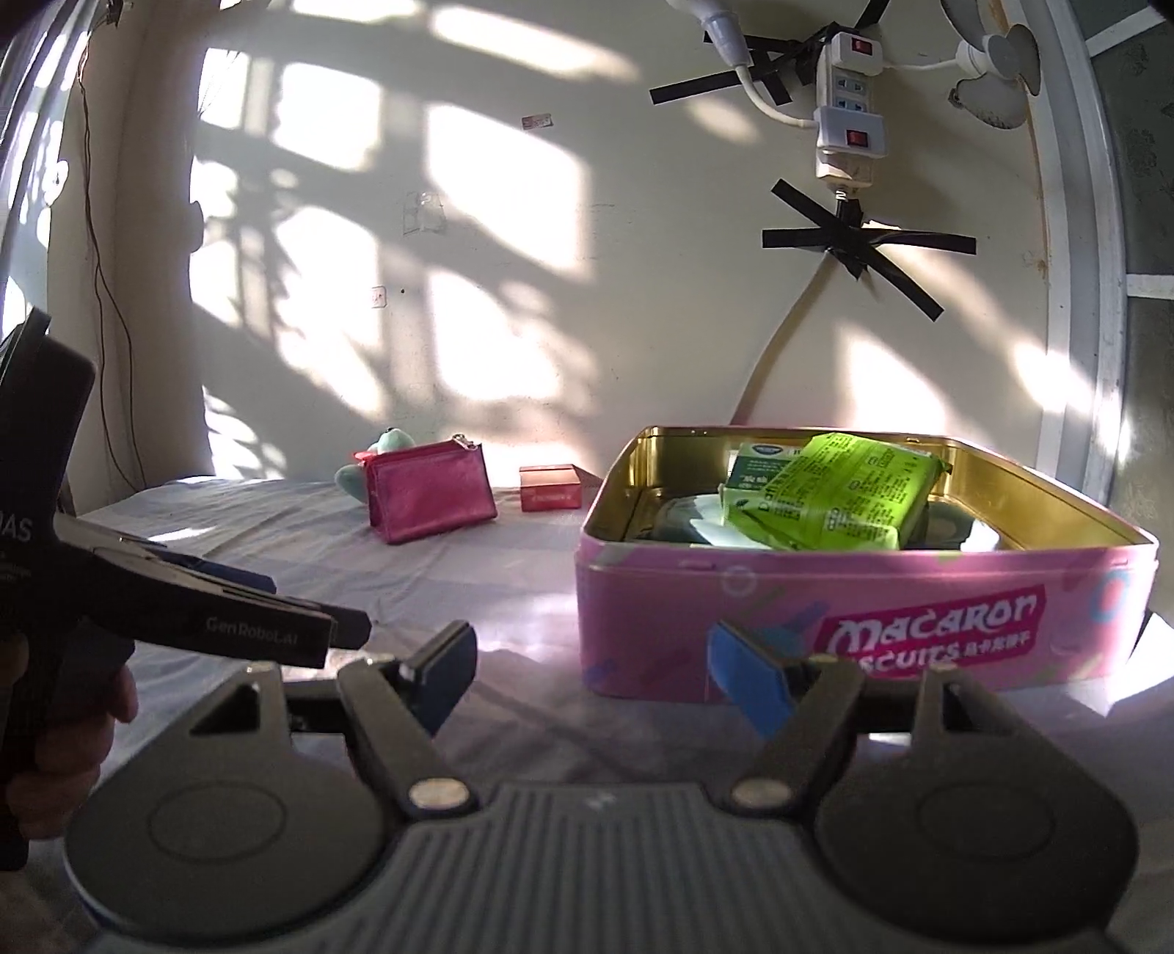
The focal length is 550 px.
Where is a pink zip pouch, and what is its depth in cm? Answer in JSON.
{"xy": [430, 496], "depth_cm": 42.3}
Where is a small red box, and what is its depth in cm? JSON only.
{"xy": [551, 489], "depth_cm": 49.1}
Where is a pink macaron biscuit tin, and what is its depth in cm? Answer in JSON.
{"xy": [866, 610], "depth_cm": 19.4}
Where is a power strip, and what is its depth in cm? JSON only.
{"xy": [848, 96], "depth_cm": 36.7}
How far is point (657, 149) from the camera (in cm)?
45.4
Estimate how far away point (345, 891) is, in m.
0.038
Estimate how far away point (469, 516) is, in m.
0.442
